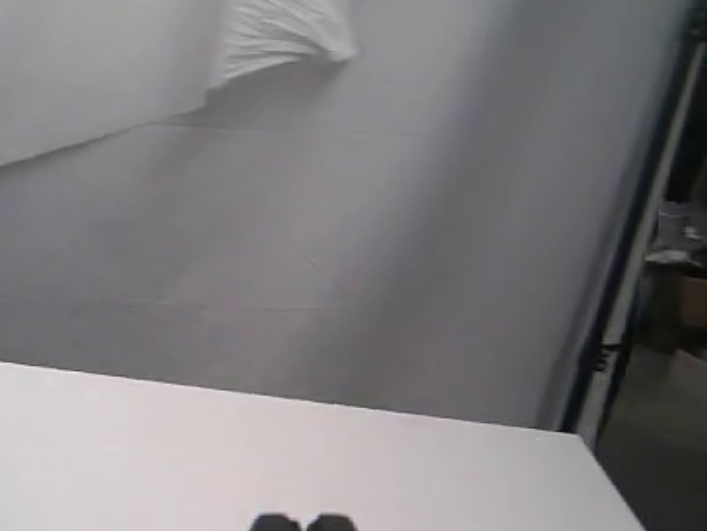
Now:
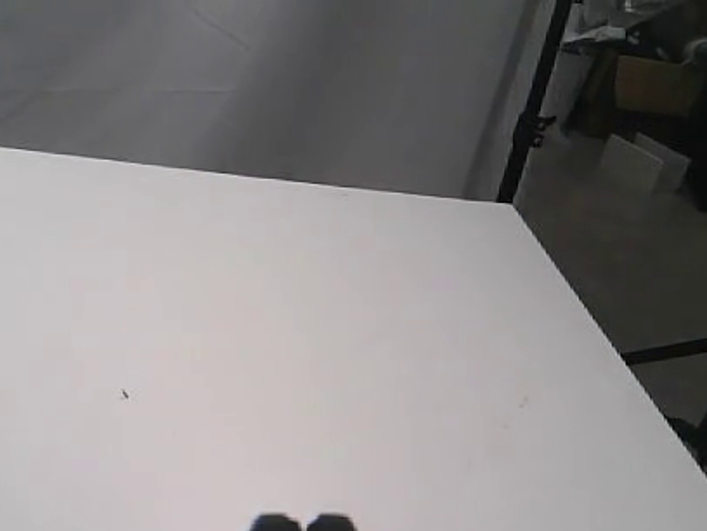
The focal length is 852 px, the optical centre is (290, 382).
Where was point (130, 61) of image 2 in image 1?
[219, 285]
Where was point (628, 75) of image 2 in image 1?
[692, 295]
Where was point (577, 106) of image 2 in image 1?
[642, 321]
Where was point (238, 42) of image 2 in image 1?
[317, 271]
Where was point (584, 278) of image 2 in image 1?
[657, 492]
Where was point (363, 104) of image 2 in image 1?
[432, 328]
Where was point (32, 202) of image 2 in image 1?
[126, 426]
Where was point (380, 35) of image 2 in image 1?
[449, 269]
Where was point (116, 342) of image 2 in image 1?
out of view
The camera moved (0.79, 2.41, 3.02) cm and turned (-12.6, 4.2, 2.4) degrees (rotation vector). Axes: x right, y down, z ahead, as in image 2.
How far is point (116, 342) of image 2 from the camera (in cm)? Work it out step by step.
Same point in image 1: out of view, so can't triangulate
Estimated depth ≈ 47.0 cm
